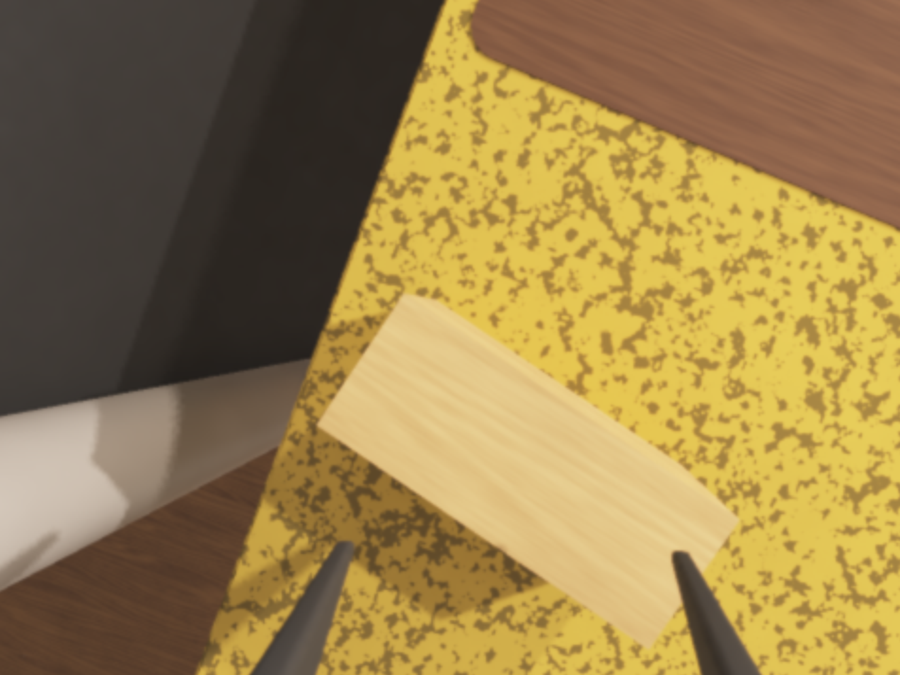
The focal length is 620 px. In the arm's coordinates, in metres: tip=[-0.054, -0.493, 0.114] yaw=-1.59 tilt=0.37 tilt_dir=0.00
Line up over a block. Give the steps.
Block: pixel (528, 466)
Spot straight below the gripper: (514, 501)
Gap right in the picture ≈ 0.004 m
Gap up in the picture ≈ 0.011 m
Picture right, in the arm's axes = (cos(yaw), sin(yaw)) = (cos(-1.59), sin(-1.59)) = (-0.019, -1.000)
Picture up, in the arm's axes = (-sin(yaw), cos(yaw)) = (1.000, -0.019)
Move = gap right × picture right + gap up × picture up = 0.004 × (-0.019, -1.000) + 0.011 × (1.000, -0.019) = (0.011, -0.004) m
Target = tip + move = (-0.054, -0.493) + (0.011, -0.004) = (-0.043, -0.497) m
Distance to move = √(0.011² + (-0.004)²) = 0.012 m
Already lined up (within 0.02 m)? 0.012 < 0.02, so yes
